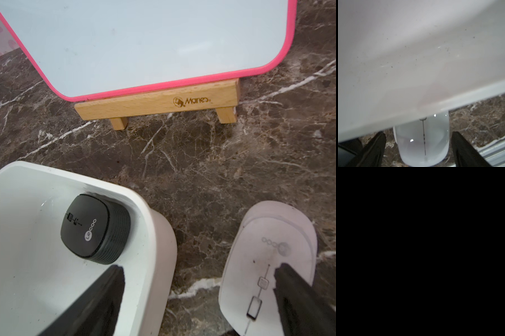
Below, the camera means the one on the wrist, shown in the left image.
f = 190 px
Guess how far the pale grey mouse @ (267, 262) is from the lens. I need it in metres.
0.13
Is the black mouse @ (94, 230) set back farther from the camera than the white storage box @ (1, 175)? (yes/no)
No
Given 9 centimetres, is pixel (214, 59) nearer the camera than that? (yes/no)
No
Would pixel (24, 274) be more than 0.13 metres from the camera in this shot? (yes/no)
Yes
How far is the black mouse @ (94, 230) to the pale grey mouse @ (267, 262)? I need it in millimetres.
163
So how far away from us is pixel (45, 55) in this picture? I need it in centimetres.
23
